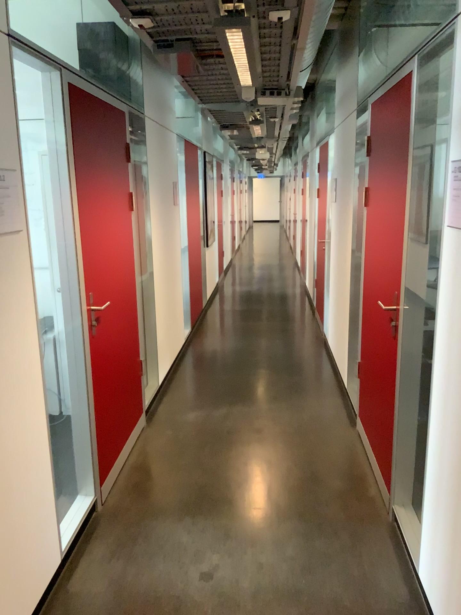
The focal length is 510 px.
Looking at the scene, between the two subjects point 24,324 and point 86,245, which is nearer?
point 24,324

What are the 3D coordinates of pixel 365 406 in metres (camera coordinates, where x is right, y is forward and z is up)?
(0.80, 3.04, -0.62)

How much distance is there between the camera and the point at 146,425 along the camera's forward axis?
363cm

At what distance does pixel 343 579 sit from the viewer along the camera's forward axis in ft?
7.15

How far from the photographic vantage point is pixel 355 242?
366 cm

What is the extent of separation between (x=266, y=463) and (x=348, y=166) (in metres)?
2.20

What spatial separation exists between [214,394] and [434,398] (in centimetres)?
253

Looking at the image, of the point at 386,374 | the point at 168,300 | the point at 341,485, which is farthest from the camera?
the point at 168,300

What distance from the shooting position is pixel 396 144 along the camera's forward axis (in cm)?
246

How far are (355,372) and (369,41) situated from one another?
2.22 meters

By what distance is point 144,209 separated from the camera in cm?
365

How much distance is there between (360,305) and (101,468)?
1.94 metres

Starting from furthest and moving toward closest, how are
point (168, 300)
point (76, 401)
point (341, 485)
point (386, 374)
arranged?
1. point (168, 300)
2. point (341, 485)
3. point (386, 374)
4. point (76, 401)

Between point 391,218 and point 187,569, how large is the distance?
1908 mm

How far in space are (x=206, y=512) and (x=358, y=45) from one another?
3181 millimetres

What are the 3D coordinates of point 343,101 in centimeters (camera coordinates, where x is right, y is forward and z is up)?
(85, 386, 150)

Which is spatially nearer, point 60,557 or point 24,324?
point 24,324

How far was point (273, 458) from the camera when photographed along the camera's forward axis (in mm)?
3164

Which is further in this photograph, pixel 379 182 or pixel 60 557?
pixel 379 182

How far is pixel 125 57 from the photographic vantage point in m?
3.67

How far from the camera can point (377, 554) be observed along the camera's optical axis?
231cm

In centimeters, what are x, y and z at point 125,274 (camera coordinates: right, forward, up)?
(-66, 325, 17)

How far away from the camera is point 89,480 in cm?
263
